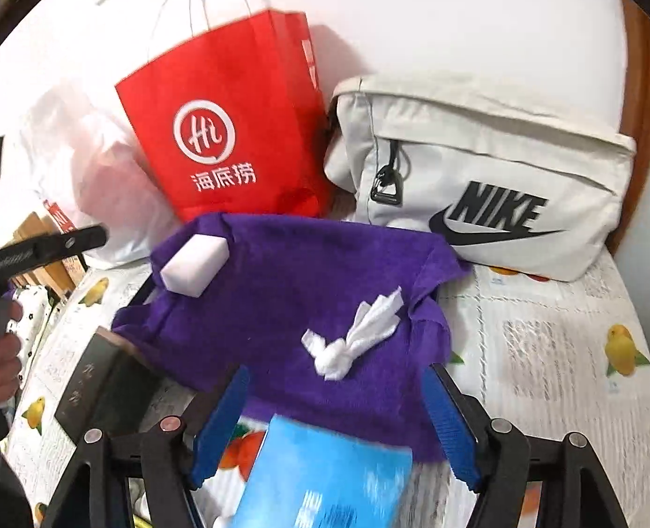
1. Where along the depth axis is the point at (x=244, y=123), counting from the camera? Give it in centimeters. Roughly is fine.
28
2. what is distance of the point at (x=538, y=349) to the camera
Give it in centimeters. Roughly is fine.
20
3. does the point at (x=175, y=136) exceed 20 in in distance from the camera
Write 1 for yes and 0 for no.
0
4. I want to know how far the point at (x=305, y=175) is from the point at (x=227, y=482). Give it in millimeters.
315
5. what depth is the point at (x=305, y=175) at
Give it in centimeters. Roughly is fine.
32
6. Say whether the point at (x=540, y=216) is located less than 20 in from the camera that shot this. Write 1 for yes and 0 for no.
1
